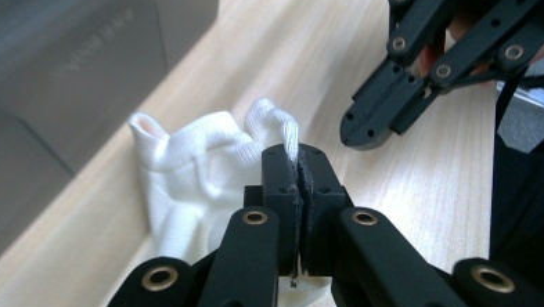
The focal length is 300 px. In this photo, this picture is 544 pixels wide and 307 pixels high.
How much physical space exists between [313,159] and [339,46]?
5.67 inches

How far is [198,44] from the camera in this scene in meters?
0.197

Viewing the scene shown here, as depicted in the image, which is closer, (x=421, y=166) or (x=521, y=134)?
(x=421, y=166)

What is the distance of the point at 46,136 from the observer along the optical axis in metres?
0.111

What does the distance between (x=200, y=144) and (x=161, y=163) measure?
0.057ft

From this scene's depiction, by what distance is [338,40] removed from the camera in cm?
21.7

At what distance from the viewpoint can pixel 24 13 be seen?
0.081 m

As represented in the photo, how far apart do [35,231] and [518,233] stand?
32.9 centimetres

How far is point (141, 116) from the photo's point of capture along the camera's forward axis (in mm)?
118

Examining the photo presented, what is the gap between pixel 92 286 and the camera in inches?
4.74

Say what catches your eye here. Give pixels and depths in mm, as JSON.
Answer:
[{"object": "sock", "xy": [200, 176], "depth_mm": 119}]

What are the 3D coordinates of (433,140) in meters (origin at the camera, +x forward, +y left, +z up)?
(0.182, -0.097, 0.008)

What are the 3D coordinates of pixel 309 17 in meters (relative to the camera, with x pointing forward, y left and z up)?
(0.227, -0.028, 0.103)

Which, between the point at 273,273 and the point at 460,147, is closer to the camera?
the point at 273,273

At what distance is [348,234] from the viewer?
0.220 feet

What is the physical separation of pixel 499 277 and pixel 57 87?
5.34 inches

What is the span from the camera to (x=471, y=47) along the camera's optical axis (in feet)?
0.375

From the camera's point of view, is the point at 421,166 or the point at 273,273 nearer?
the point at 273,273
